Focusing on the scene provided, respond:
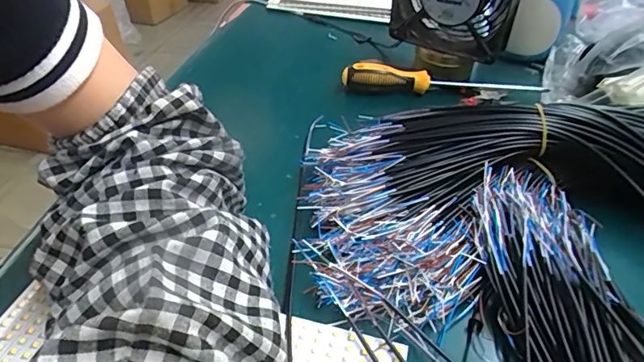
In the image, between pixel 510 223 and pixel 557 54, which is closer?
pixel 510 223

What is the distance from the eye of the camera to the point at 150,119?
0.259 metres

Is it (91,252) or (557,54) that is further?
(557,54)

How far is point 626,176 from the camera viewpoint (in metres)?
0.322

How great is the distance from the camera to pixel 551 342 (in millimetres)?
248

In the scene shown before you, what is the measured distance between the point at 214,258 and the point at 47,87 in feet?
0.387

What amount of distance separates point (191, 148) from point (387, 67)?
0.270 m

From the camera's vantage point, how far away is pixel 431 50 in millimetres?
487

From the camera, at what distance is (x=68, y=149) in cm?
25.8

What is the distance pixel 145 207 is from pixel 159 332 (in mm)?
81

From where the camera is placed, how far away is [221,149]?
0.279 metres

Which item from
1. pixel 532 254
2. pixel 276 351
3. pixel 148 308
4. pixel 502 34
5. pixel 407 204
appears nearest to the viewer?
pixel 148 308

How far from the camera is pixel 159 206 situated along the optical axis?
0.241 metres

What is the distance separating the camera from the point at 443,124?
35.6 centimetres

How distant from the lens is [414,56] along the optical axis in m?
0.516

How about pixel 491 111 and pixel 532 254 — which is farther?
pixel 491 111

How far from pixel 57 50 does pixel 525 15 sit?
435 millimetres

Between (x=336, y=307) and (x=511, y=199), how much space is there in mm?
135

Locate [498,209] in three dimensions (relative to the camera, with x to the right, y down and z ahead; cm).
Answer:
(11.7, 1.9, 31.1)

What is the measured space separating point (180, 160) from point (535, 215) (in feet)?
0.737

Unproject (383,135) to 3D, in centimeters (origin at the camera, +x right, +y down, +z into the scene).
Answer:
(4.8, -3.6, 36.4)

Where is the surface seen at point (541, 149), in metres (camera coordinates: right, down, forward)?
(0.158, -0.022, 0.337)

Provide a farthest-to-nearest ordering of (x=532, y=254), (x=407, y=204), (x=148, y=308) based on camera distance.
(x=407, y=204), (x=532, y=254), (x=148, y=308)
